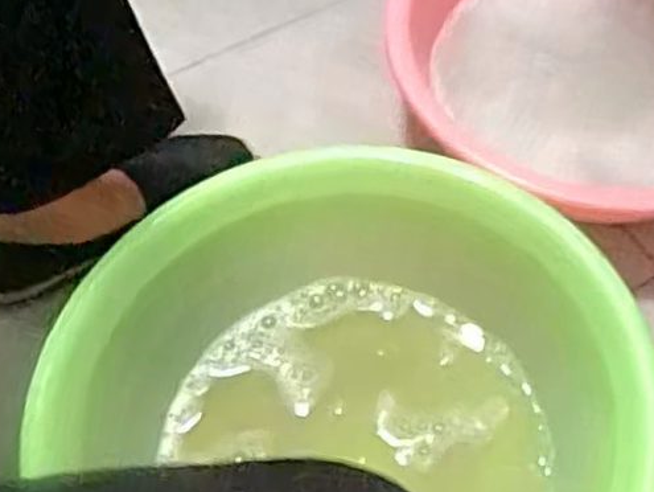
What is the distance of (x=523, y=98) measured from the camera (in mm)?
737

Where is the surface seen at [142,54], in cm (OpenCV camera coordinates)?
(-11.7, -12.1, 57.9)

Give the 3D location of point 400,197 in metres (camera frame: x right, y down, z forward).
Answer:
(0.053, -0.032, 0.596)

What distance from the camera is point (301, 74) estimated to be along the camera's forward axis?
0.83 meters

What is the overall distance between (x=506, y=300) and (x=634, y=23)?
0.35 m

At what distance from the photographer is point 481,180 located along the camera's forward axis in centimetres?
57.3

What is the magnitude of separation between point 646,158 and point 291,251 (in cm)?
30.8

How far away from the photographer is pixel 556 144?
28.24 inches

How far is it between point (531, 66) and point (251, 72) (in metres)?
0.26

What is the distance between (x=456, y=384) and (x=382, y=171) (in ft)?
0.54

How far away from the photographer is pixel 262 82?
2.724 ft

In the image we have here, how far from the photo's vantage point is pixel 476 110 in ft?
2.39

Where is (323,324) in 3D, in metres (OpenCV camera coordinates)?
(-0.001, 0.061, 0.648)

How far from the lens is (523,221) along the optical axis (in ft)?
1.82

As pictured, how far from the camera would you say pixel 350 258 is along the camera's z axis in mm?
635

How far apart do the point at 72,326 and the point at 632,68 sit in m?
0.52

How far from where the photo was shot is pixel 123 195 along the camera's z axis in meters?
0.66
